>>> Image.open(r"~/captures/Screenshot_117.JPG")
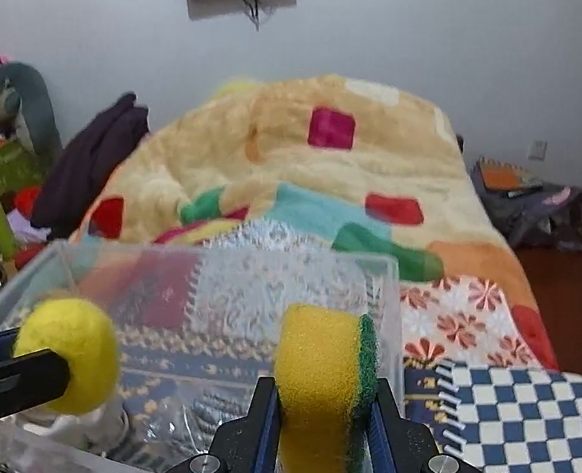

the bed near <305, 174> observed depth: 24.4 inches
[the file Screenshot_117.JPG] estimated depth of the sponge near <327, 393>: 4.0 inches
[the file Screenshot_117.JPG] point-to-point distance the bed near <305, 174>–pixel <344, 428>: 21.3 inches
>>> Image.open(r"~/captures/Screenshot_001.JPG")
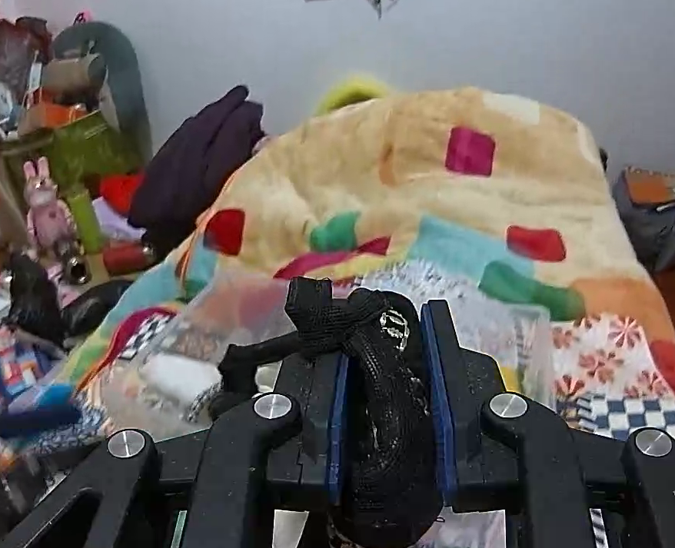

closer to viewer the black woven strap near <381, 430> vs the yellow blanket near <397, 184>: the black woven strap
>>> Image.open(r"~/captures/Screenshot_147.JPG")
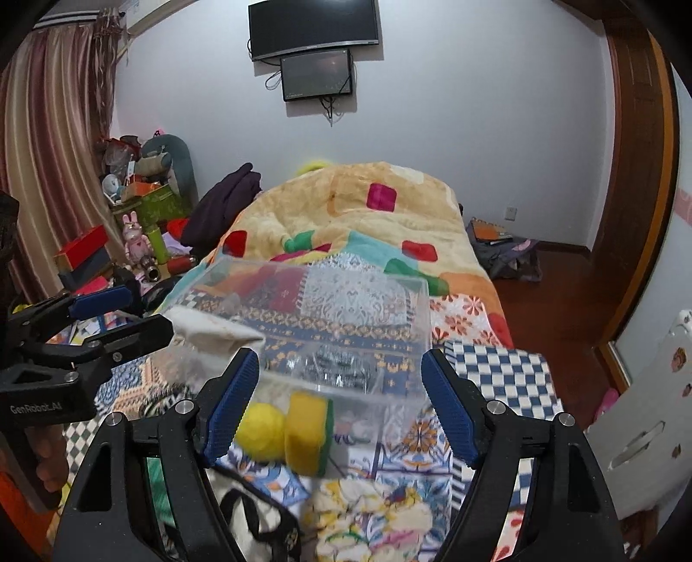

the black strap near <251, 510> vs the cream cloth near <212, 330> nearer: the black strap
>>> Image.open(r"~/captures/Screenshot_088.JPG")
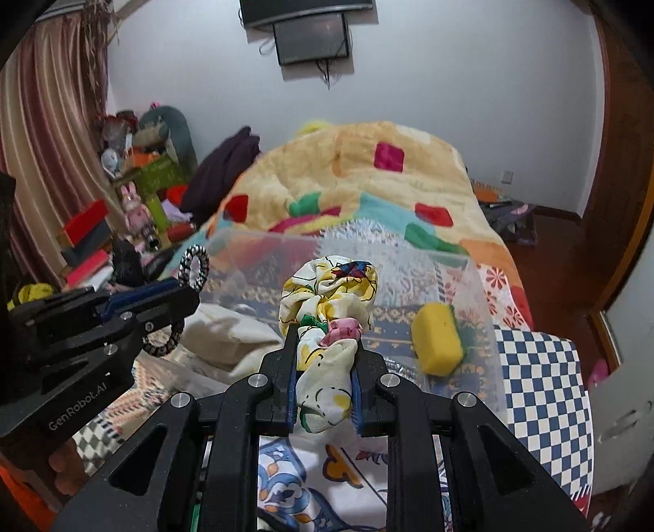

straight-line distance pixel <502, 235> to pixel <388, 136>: 38.7 inches
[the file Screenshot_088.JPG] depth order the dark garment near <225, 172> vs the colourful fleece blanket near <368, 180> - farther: the dark garment
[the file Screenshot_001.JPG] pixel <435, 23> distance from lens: 55.3 inches
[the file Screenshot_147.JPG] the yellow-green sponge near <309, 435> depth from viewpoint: 5.7 inches
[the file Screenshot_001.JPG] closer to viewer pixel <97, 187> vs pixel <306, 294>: pixel <306, 294>
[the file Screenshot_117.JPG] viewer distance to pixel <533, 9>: 46.2 inches
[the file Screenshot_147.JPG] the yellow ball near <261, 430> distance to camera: 6.6 inches
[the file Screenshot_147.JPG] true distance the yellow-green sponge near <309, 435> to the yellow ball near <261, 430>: 1.8 inches
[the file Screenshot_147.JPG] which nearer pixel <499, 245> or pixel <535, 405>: pixel <535, 405>
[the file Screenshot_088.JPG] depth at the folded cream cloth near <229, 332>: 6.6 inches
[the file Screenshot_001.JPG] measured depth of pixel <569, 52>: 52.9 inches
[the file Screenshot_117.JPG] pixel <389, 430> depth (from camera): 3.3 inches
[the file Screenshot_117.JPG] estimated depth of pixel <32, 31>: 53.6 inches
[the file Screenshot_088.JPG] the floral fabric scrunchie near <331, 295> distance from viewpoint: 4.8 inches
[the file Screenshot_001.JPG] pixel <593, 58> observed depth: 52.4 inches
